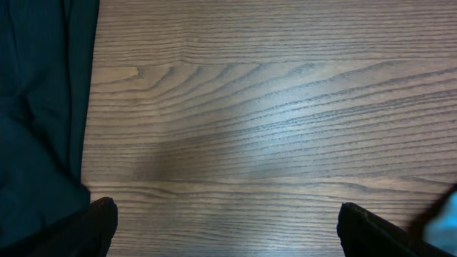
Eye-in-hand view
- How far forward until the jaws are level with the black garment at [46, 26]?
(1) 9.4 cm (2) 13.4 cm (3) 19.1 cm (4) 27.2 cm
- (3) 19.1 cm
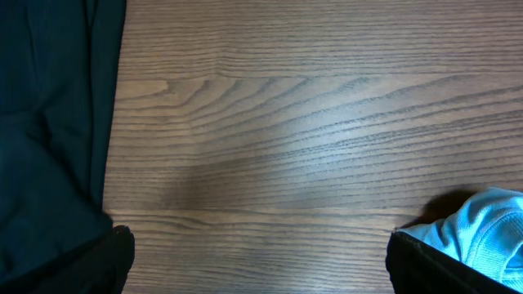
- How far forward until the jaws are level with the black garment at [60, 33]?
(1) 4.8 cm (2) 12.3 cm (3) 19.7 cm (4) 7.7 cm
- (3) 19.7 cm
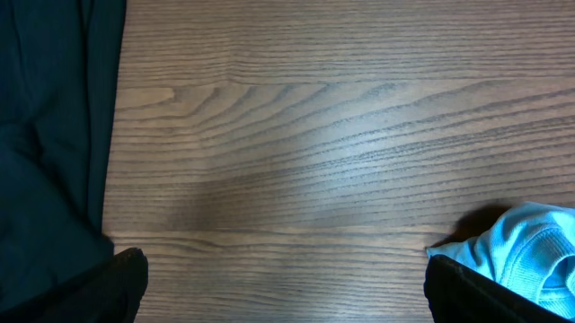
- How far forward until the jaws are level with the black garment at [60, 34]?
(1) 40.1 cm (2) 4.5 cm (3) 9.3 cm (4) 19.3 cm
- (4) 19.3 cm
